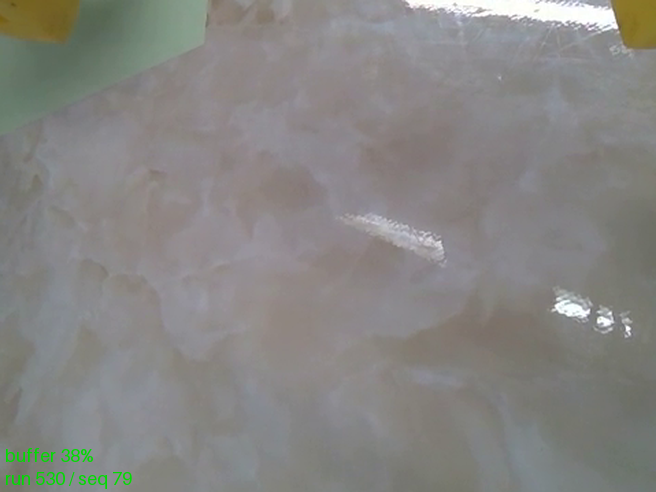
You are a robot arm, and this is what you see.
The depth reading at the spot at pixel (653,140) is 12.4cm.
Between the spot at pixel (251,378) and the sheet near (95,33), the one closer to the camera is the spot at pixel (251,378).
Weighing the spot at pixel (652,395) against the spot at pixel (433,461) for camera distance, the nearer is the spot at pixel (652,395).
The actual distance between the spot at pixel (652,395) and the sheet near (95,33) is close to 28.1cm.
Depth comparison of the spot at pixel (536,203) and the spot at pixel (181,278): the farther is the spot at pixel (181,278).
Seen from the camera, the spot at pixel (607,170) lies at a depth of 12.8cm.
